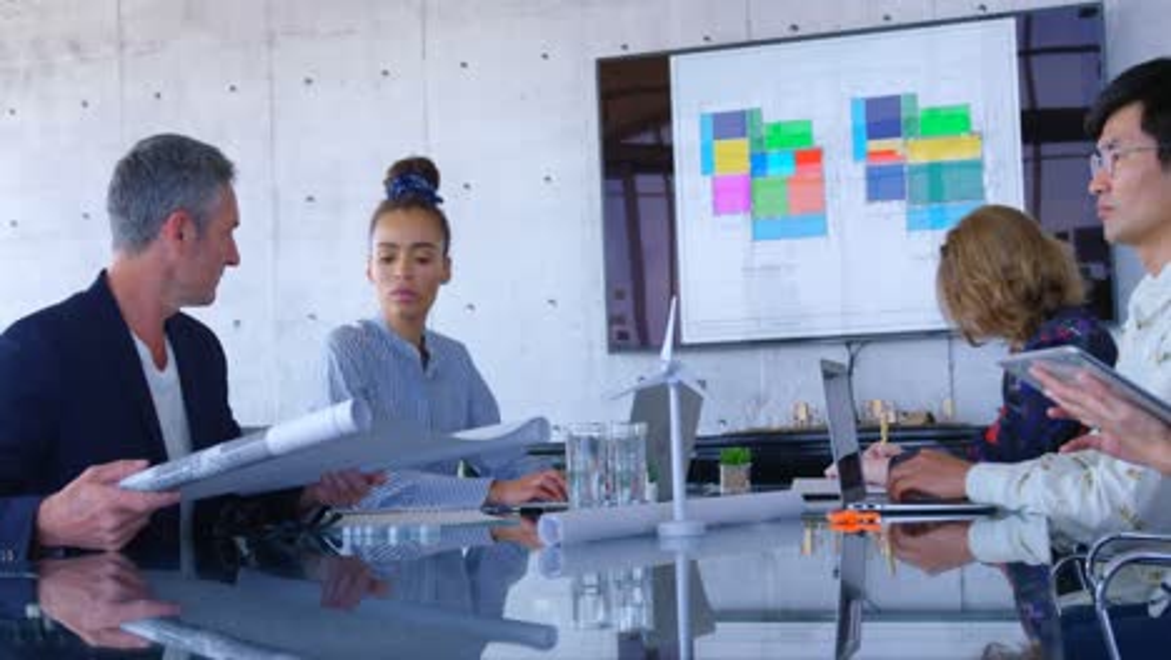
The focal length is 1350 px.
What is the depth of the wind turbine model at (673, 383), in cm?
188.7
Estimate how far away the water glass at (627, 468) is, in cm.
210.4
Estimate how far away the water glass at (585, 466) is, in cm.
210.0
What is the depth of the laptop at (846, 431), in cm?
235.0
